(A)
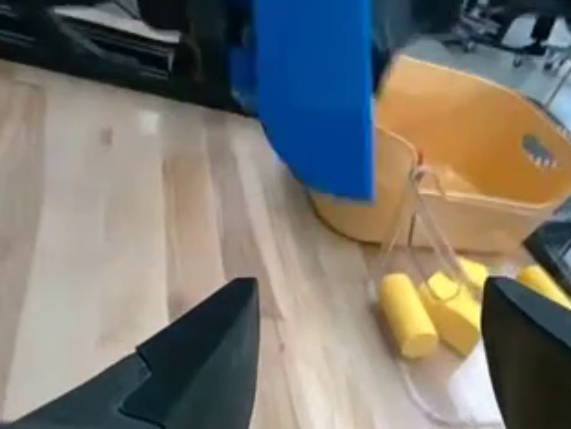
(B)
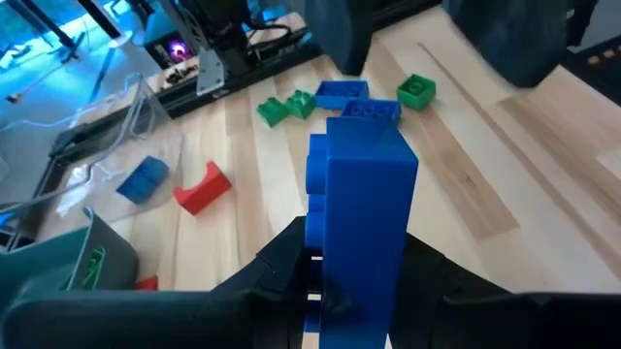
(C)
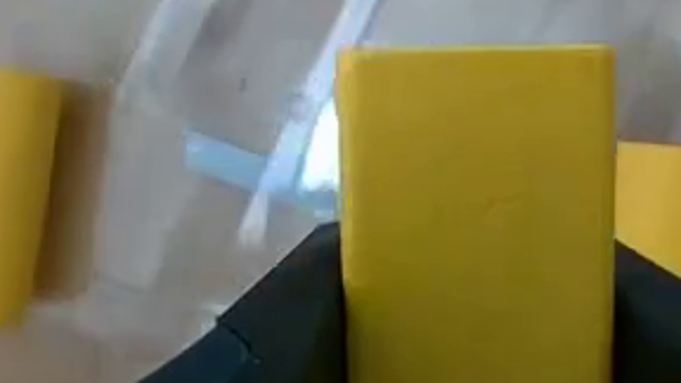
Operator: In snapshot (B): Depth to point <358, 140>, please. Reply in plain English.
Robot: That's 6.9 cm.
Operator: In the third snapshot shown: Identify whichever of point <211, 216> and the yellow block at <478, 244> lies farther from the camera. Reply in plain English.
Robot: Point <211, 216>, by depth.
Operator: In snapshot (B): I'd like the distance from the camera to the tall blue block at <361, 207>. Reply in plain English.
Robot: It's about 6.4 cm away.
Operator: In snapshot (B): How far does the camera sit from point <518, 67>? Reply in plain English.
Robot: Somewhere near 7.1 cm.
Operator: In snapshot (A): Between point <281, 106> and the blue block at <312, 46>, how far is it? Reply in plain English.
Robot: 1.1 cm
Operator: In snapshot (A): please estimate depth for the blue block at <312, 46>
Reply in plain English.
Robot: Roughly 10.0 cm.
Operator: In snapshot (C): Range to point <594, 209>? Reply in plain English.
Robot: Looks like 7.4 cm.
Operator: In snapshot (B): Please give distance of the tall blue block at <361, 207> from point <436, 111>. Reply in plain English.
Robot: Close to 33.3 cm.
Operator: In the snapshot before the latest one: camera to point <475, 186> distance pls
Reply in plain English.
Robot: It's roughly 29.0 cm from the lens.
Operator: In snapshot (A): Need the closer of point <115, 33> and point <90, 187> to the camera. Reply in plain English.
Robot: Point <90, 187>.
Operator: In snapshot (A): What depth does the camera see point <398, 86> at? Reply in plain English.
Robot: The camera is 67.5 cm from point <398, 86>.
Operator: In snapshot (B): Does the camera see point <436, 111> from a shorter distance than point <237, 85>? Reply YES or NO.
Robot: YES
